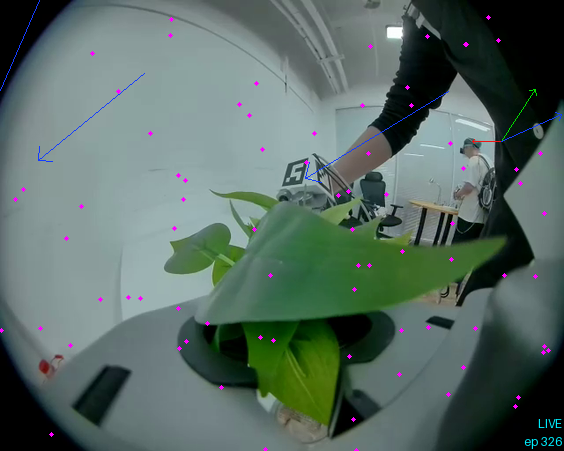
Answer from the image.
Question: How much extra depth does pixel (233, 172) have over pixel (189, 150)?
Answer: Estimated 0.274 m.

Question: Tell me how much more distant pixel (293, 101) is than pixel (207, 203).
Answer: About 0.557 m.

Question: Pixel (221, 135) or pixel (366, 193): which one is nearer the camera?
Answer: It looks like pixel (221, 135) is nearer.

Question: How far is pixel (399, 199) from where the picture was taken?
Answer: Roughly 1.957 m from the viewpoint.

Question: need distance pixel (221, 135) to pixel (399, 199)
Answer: 2.804 m

